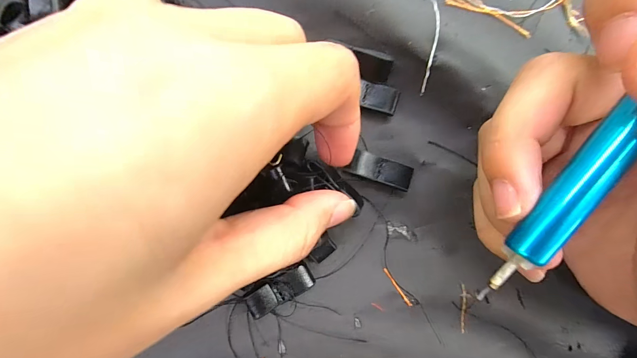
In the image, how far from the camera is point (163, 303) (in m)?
0.054

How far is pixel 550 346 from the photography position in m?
0.134

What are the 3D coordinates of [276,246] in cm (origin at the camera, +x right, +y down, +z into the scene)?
(-1.1, 1.7, 7.8)

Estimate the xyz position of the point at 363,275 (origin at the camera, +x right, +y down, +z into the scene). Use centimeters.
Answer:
(1.9, 4.1, 12.7)

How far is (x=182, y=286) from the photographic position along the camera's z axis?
57 mm

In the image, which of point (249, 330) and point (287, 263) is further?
point (249, 330)

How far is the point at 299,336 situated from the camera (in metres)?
0.126

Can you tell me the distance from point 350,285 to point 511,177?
0.244ft

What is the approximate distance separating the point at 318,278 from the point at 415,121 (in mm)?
77

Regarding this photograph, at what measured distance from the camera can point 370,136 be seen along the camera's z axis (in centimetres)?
12.7

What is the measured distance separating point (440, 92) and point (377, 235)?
0.064 m

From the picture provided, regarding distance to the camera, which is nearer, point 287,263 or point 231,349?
point 287,263

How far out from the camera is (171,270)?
0.171ft

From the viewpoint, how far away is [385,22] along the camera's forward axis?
11.2 cm

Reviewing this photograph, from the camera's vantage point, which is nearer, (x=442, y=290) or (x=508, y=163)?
(x=508, y=163)

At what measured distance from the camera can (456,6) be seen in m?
0.131

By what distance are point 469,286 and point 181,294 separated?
0.117m

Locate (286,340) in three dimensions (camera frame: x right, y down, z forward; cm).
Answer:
(-1.3, 6.7, 12.6)

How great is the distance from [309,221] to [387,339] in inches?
3.08

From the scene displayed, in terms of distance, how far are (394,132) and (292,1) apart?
65mm

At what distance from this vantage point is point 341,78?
0.072 metres
